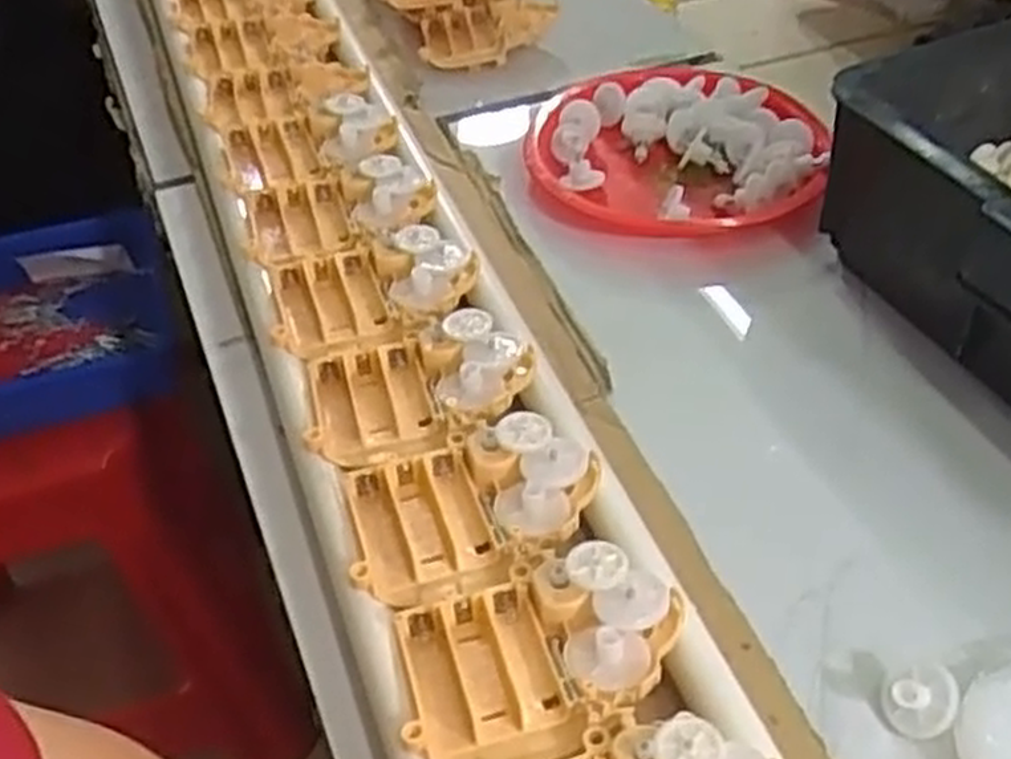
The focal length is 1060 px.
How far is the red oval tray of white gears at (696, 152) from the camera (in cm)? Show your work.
Endpoints: (523, 152), (829, 152)
Physical span: about 18.7 cm
Span in the image = 829 - 523 = 306 px
Depth = focal length * physical span / span in the image = 1060 * 18.7 / 306 = 64.8 cm
